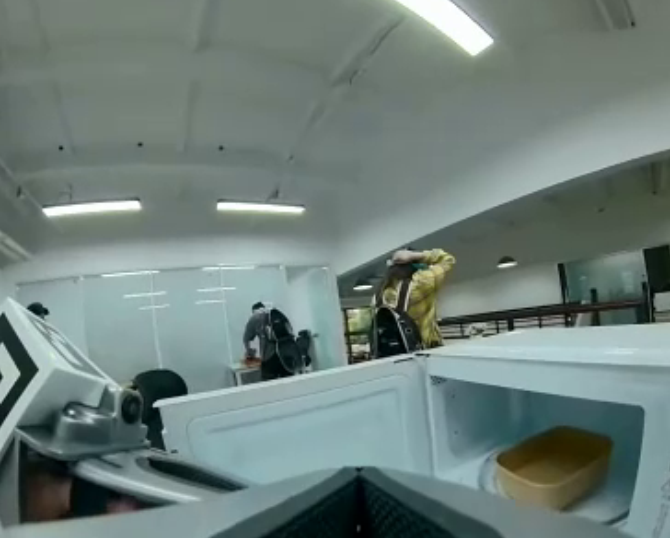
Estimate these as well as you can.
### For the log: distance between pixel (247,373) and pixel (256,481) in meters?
3.83

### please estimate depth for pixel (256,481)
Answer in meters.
0.27

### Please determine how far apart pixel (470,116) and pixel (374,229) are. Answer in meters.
2.17

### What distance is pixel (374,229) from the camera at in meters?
4.51

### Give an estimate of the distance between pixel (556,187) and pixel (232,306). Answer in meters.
4.55

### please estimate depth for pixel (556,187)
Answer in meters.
2.21

